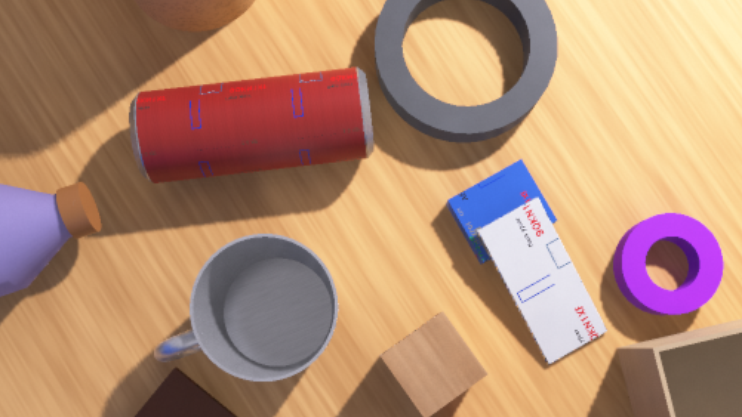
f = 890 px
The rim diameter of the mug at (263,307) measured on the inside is 7.4 cm.
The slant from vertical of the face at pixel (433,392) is 90 deg.
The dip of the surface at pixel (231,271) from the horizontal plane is 84 deg.
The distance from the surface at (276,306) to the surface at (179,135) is 11.5 cm.
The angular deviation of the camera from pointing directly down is 9 deg.
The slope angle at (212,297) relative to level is 85 deg.
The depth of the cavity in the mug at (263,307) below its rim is 6.6 cm.
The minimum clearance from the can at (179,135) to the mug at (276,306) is 4.5 cm.
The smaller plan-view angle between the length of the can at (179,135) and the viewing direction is 85 deg.
